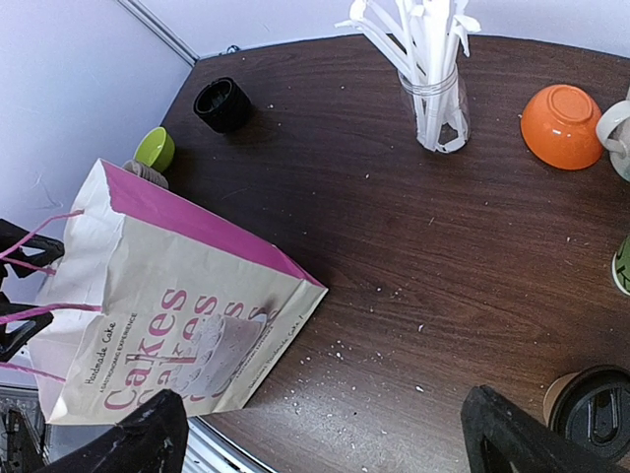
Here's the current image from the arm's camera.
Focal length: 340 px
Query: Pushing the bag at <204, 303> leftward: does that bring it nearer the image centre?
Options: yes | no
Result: no
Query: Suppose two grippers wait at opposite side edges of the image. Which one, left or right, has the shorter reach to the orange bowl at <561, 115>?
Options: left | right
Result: right
